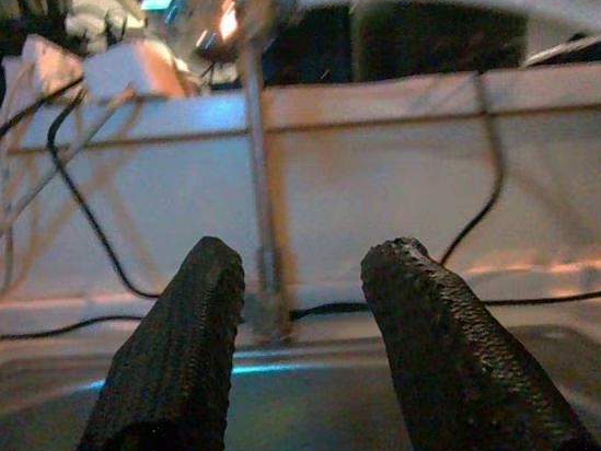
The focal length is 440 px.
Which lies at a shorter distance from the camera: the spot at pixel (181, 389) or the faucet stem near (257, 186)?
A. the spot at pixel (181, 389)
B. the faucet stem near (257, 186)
A
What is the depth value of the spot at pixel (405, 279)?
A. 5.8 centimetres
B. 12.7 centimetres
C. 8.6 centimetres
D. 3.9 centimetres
C
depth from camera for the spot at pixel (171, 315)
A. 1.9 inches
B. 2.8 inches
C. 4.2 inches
B
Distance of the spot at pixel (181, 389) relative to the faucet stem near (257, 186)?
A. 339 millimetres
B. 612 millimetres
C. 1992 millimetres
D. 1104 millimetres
A
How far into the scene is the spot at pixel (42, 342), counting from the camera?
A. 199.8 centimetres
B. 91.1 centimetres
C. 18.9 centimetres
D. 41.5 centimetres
D
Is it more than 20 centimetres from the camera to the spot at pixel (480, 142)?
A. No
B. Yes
B
